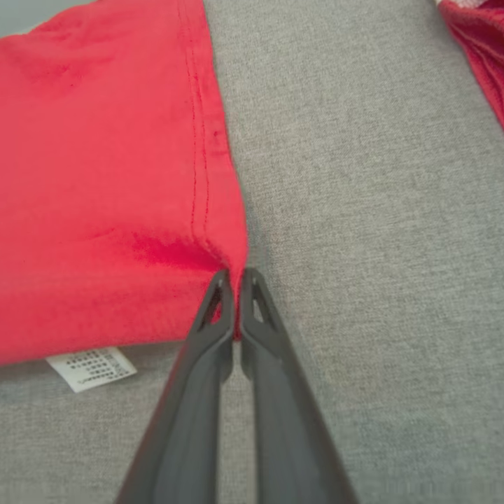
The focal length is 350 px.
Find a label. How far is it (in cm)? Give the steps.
Pixel: (91, 367)
Endpoints: (88, 351), (95, 387)
Apparent span = sqrt((95 - 88)^2 + (387 - 351)^2) = 37 px
Real span ≈ 1.6 cm
Depth = focal length * real span / apparent span = 350 * 1.6 / 37 = 15.1 cm
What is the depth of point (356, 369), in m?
0.13
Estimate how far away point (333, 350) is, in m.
0.14
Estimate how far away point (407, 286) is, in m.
0.14
